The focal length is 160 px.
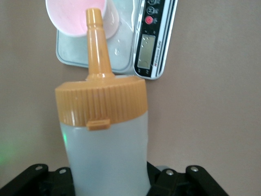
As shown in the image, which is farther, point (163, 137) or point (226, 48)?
point (163, 137)

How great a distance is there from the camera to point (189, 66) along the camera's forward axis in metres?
0.28

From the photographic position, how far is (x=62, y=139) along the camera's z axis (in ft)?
1.23

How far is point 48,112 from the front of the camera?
1.205ft

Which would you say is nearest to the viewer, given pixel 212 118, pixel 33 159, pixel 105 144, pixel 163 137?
pixel 105 144

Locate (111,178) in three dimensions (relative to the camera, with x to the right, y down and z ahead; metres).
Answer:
(-0.011, 0.043, 0.085)

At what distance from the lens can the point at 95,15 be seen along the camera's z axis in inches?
6.86

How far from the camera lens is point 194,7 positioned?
0.841 ft

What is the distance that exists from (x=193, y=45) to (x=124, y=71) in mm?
126

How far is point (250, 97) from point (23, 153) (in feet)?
1.73

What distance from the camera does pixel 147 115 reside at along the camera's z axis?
0.30 meters

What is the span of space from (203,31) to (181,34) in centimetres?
3.5

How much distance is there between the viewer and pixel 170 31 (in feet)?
0.84

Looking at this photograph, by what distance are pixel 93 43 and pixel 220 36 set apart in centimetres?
20.8

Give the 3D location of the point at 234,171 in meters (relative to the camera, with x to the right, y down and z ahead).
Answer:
(0.193, 0.137, 0.293)

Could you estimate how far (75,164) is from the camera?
8.8 centimetres

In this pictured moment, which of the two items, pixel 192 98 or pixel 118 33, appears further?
pixel 192 98
